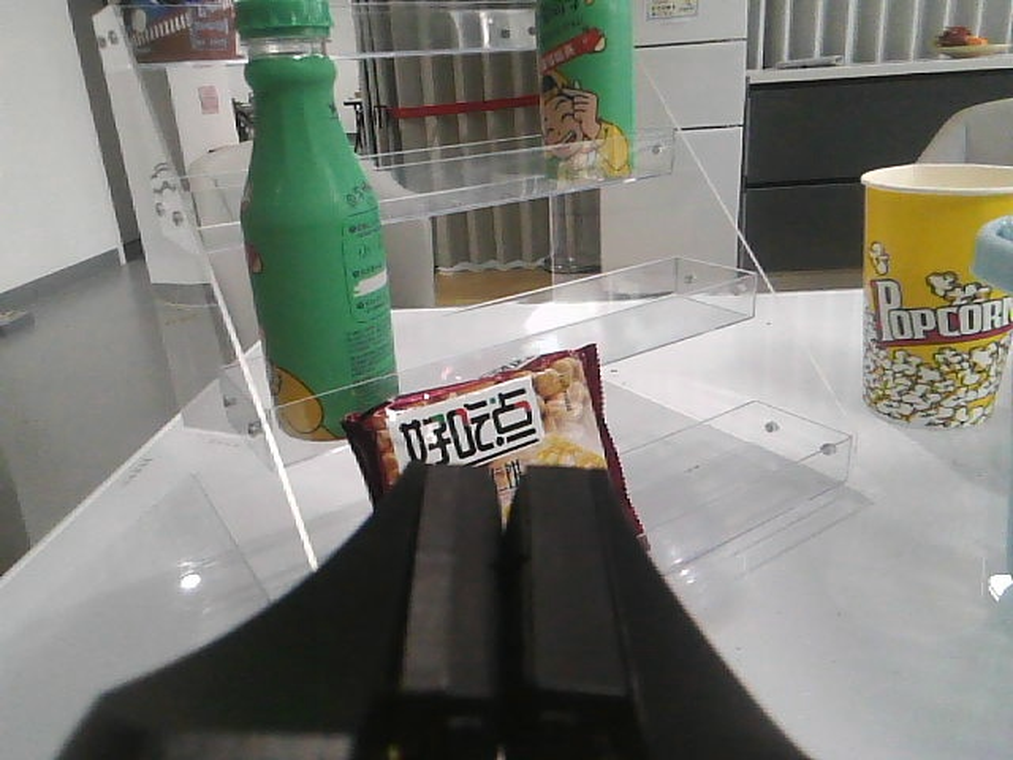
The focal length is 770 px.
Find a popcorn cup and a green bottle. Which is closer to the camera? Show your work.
Popcorn cup: pixel (937, 323), depth ≈ 54.1 cm
Green bottle: pixel (311, 214), depth ≈ 35.2 cm
Compare the depths: 35.2 < 54.1
Closer to the camera: green bottle
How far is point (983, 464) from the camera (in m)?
0.52
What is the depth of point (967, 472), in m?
0.51
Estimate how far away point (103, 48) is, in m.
0.48
